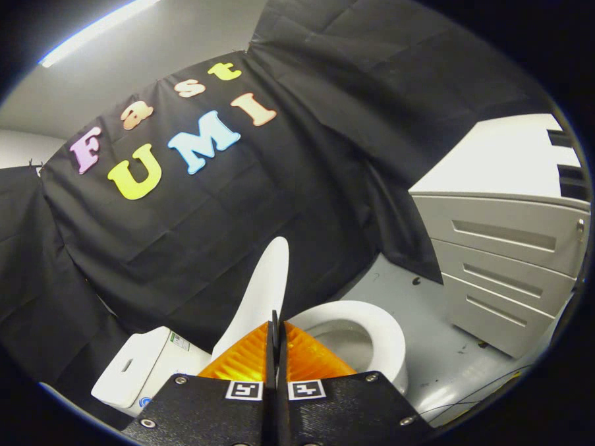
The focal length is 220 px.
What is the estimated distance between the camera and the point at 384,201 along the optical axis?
3.536 feet

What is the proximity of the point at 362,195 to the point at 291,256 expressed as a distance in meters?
0.537

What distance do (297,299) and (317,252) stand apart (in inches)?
11.96

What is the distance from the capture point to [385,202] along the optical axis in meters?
1.079

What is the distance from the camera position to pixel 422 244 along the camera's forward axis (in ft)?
3.087

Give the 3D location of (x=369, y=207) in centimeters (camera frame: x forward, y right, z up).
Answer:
(116.6, 40.4, 10.5)

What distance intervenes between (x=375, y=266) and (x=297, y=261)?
1.540ft

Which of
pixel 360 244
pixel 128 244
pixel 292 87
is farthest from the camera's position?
pixel 360 244

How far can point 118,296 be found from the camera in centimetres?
65.4

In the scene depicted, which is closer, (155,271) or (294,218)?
(155,271)

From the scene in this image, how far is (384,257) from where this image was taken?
3.929 feet

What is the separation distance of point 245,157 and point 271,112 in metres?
0.341

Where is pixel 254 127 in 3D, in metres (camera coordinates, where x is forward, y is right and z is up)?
(1.021, -0.215, 0.582)

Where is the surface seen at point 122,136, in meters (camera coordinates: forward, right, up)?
(0.843, -0.991, 0.603)

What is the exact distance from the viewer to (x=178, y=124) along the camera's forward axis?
92.7 centimetres

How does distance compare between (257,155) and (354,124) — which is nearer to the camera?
(354,124)

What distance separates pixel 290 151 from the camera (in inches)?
42.05

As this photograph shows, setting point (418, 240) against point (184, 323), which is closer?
point (184, 323)

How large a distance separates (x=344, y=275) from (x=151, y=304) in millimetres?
1024

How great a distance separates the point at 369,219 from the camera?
1189 mm

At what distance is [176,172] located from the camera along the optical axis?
0.929m

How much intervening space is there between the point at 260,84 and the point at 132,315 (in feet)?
5.077

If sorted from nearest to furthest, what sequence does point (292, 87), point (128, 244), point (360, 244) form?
point (128, 244)
point (292, 87)
point (360, 244)
